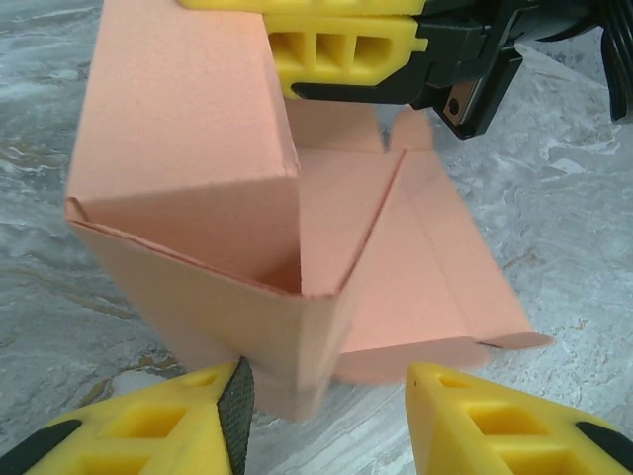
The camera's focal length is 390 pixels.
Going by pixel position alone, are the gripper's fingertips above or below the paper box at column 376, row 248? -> Below.
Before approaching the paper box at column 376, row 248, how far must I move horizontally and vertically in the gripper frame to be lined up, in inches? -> 1.2 in to the right, 1.3 in down.
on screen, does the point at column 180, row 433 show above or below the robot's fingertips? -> Below.
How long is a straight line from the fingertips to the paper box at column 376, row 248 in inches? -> 5.6 in.
